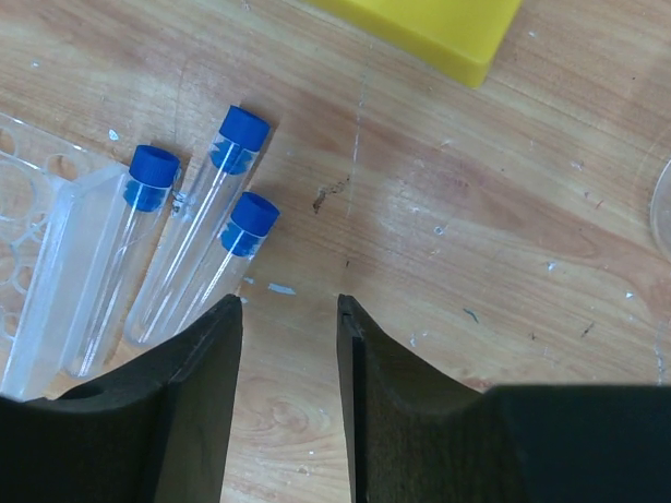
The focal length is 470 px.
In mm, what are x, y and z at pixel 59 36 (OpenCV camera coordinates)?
(-78, -61, 126)

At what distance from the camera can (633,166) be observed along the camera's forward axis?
147 mm

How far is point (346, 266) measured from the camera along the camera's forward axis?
0.15 metres

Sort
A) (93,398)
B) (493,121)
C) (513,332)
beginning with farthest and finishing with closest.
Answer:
(513,332), (493,121), (93,398)

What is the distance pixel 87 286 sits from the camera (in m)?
0.14

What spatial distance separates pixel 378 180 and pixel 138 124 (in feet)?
0.24

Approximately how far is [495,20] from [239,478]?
6.95 inches

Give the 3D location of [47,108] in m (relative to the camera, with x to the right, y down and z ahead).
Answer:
(-0.085, -0.042, 0.132)

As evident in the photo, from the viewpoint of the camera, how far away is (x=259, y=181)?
0.14m

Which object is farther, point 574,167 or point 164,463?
point 574,167

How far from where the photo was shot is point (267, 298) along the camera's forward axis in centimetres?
15.6

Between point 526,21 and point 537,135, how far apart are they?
0.105ft

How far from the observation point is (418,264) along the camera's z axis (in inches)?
6.07

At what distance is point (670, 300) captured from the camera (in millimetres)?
163

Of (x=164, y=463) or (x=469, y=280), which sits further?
(x=469, y=280)

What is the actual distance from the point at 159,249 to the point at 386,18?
95 mm

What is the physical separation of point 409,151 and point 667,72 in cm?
7.6

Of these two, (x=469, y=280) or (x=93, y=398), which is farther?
(x=469, y=280)

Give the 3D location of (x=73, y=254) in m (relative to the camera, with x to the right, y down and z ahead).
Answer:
(-0.081, 0.001, 0.140)

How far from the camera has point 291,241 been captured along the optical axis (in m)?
0.15

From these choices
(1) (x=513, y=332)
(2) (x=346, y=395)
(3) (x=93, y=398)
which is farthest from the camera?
(1) (x=513, y=332)

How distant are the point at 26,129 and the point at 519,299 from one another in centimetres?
16.4

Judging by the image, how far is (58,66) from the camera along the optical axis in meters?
0.13
